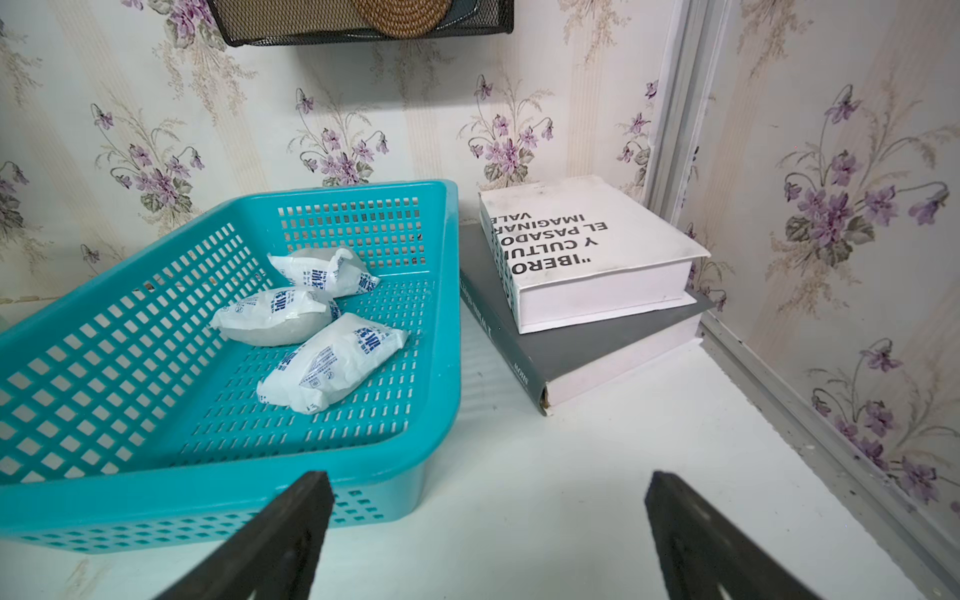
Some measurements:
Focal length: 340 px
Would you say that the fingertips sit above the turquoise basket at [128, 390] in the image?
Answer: no
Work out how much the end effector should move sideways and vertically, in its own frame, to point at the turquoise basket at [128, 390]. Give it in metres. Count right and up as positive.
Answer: (-0.25, -0.07)
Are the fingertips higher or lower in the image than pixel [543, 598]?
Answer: higher
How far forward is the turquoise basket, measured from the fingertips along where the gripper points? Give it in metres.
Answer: 0.12
